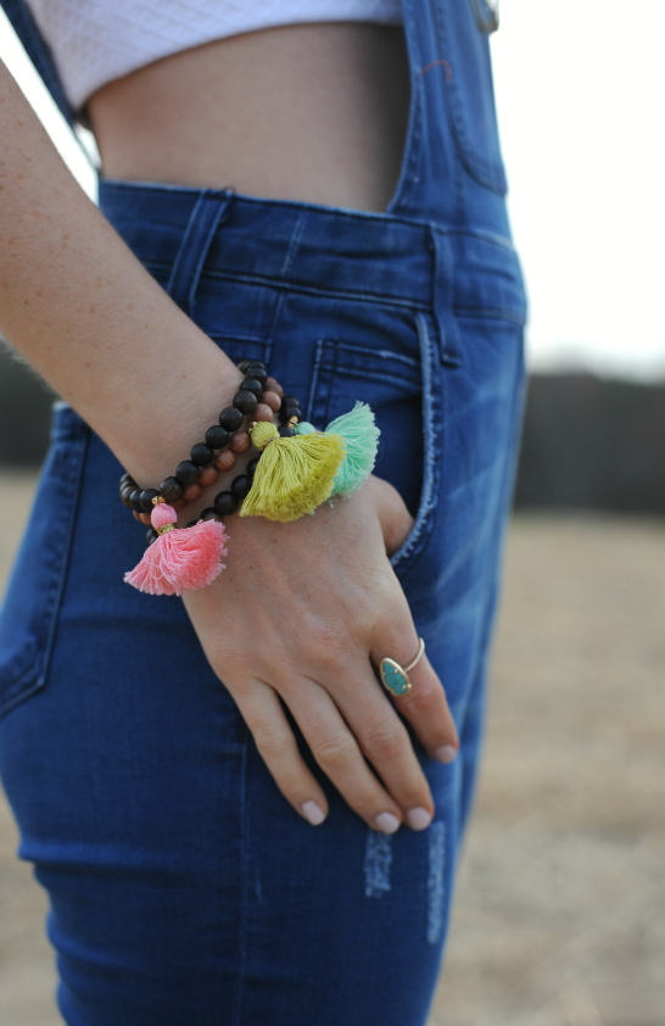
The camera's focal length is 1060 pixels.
[request] distance from camera to the black bead bracelet near (208, 455)?
[reply] ~348 millimeters.
[request] How far apart are the black bead bracelet near (208, 455) and the stacked bracelet near (255, 490) in real space, point to point?
[reply] ~20 millimeters.
[request] Of the yellow tassel near (291, 473) and the belt loop near (445, 297), which is a longer way from the camera?
[reply] The belt loop.
[request] How far is the pink tassel near (179, 556) from me, looking through this camera?
[reply] ~334 millimeters.
[request] What distance is the stacked bracelet near (255, 490) from the camera at?
[reply] ~342 millimeters.
[request] How far back from the lens is the mint green tassel near (355, 446)?
[reply] ~351 millimeters.
[request] i need the depth for point (106, 285)
[reply] ~341 millimeters.
[request] Can you tell how far point (300, 633) is from the camera?
[reply] ~349 millimeters.
